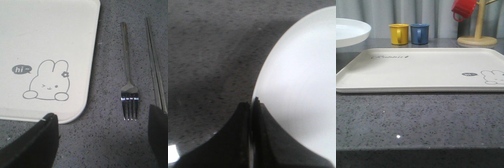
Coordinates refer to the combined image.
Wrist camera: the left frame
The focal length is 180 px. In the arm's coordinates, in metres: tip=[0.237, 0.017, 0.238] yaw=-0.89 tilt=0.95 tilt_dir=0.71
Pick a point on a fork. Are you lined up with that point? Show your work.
Fork: pixel (128, 82)
Going straight down, the gripper lands at: (110, 159)
Error right in the image ≈ 0.031 m
Error up in the image ≈ 0.101 m
Image right, in the arm's axes = (cos(yaw), sin(yaw)) = (cos(-0.89), sin(-0.89)) = (0.629, -0.777)
Image up, in the arm's axes = (-sin(yaw), cos(yaw)) = (0.777, 0.629)
Move = error right × image right + error up × image up = 0.031 × (0.629, -0.777) + 0.101 × (0.777, 0.629) = (0.098, 0.039) m
Target = tip + move = (0.237, 0.017) + (0.098, 0.039) = (0.335, 0.056) m
Distance to move = √(0.098² + 0.039²) = 0.105 m
Lined up (within 0.02 m)? 0.105 ≥ 0.02, so no
